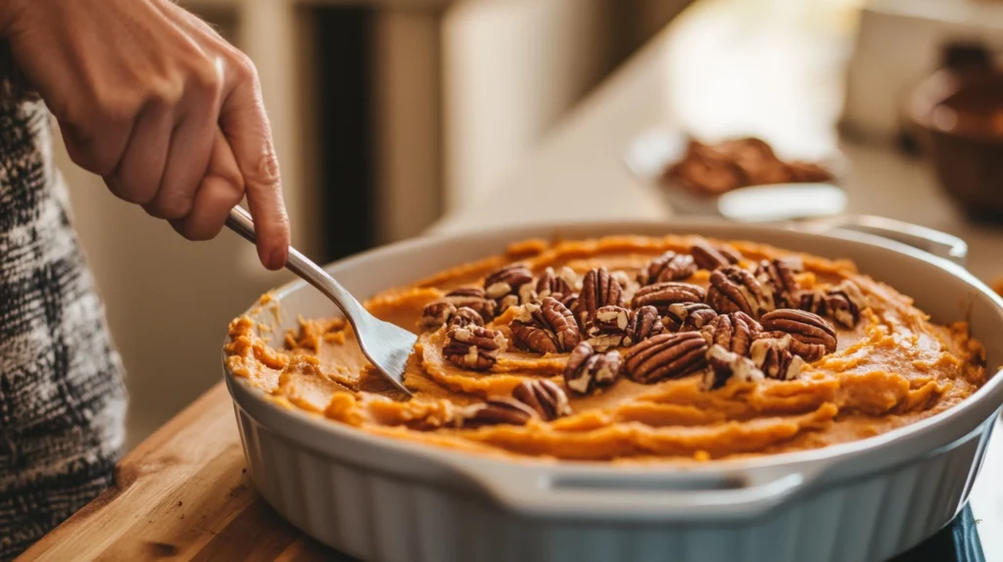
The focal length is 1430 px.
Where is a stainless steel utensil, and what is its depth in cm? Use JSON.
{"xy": [363, 322], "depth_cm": 54.7}
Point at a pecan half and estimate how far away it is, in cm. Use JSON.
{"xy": [666, 356], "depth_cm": 49.8}
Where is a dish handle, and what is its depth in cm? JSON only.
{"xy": [641, 492], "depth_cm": 41.4}
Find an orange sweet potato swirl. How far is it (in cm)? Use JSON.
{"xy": [623, 411], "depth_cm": 48.0}
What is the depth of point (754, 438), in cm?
46.7
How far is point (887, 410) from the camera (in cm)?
49.2
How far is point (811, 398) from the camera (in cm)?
48.7
